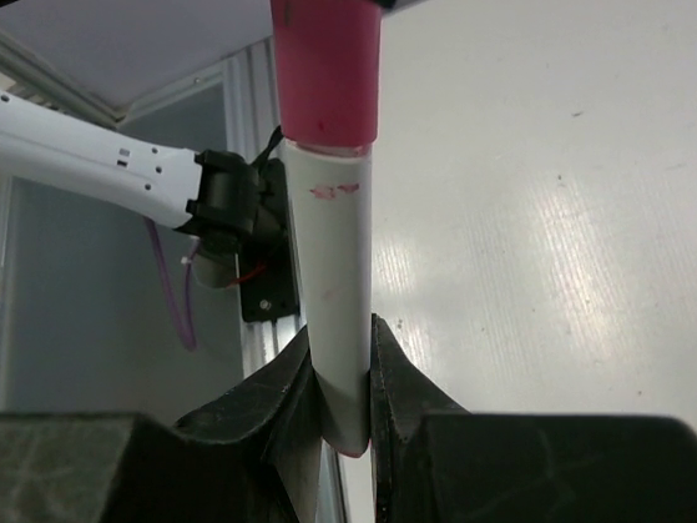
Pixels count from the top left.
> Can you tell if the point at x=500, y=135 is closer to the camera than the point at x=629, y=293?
nope
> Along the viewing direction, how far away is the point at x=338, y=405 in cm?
11.2
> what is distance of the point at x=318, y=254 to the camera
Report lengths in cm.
8.5
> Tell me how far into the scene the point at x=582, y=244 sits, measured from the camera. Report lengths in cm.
45.7
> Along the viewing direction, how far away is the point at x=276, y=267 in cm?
56.4
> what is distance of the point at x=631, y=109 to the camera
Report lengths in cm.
47.5
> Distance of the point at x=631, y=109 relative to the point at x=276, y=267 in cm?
40.7
